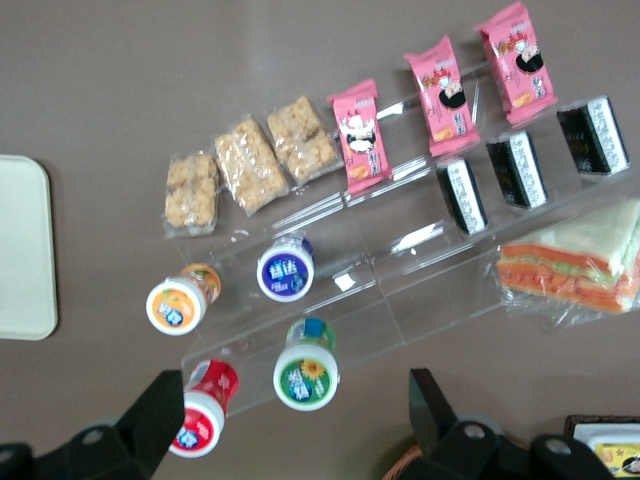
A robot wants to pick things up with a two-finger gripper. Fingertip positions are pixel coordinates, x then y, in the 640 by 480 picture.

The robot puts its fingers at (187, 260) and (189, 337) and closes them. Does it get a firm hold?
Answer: Yes

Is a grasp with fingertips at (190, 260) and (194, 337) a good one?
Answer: Yes

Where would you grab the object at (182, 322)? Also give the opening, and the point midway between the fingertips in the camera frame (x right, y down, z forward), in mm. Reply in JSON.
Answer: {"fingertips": [[160, 273], [208, 326]], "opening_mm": 77, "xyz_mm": [-149, 64, 411]}

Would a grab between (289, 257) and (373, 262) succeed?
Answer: No

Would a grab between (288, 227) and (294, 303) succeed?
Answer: No

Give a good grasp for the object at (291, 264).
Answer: [[255, 250], [321, 282]]

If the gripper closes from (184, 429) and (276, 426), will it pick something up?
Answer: Yes

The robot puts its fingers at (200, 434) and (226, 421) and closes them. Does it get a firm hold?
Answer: No

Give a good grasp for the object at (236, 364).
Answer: [[186, 398], [247, 417]]

